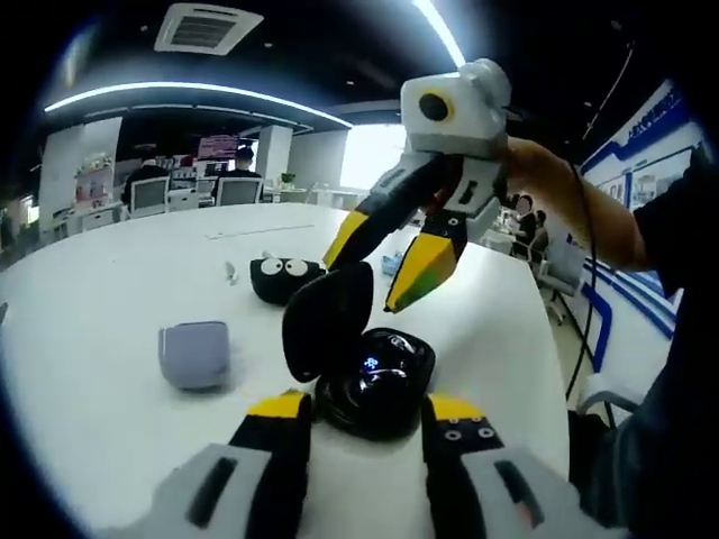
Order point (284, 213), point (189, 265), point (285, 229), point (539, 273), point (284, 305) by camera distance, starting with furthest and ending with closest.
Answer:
point (539, 273), point (284, 213), point (285, 229), point (189, 265), point (284, 305)

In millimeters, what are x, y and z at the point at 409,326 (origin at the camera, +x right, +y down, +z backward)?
(41, 39, -216)

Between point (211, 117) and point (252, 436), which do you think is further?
point (211, 117)

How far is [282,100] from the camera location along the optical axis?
3296mm

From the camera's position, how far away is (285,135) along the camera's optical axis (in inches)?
213.21

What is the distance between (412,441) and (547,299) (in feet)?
10.620

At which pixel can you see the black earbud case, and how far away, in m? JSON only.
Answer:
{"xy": [375, 387], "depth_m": 0.111}

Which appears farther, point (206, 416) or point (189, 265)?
point (189, 265)

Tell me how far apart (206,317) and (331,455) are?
0.156m

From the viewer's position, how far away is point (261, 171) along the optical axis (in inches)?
217.16

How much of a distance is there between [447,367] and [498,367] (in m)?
0.051

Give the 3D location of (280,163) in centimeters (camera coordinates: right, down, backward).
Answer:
(-237.3, -337.1, -568.0)

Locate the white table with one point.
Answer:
(101, 338)

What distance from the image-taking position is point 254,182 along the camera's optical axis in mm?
1890

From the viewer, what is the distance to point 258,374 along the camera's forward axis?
13.2cm

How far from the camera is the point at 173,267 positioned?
245mm

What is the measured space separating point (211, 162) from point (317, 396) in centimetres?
337.4

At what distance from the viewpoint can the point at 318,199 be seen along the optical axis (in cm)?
392.9

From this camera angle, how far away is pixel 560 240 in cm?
221.1
